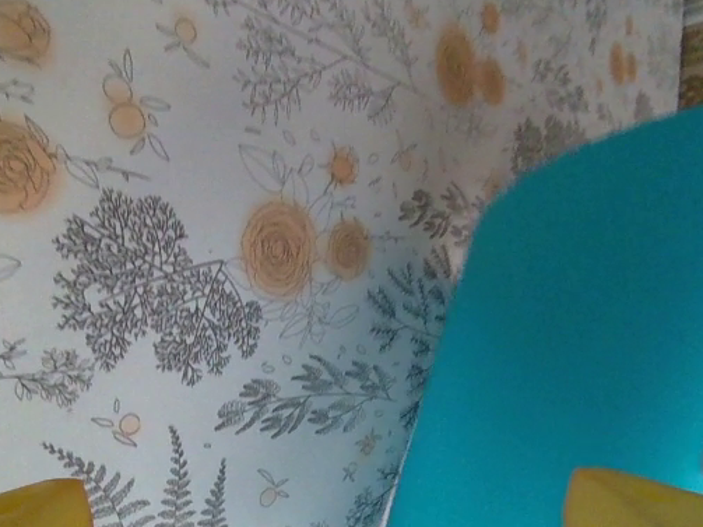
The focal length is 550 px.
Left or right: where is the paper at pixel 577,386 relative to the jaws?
right
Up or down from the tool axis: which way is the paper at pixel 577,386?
down
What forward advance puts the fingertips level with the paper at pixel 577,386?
3.0 inches
